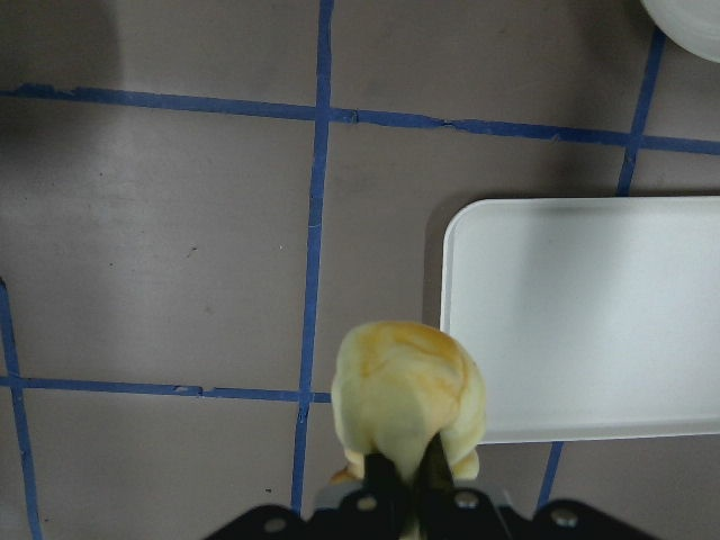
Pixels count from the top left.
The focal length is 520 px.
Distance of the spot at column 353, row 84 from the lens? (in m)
About 0.375 m.
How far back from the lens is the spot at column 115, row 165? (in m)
About 0.385 m.
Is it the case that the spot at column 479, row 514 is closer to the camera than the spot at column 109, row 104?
Yep.
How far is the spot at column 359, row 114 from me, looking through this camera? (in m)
About 0.382 m.
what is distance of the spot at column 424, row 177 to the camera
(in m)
About 0.399 m.
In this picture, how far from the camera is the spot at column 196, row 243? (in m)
About 0.408 m.
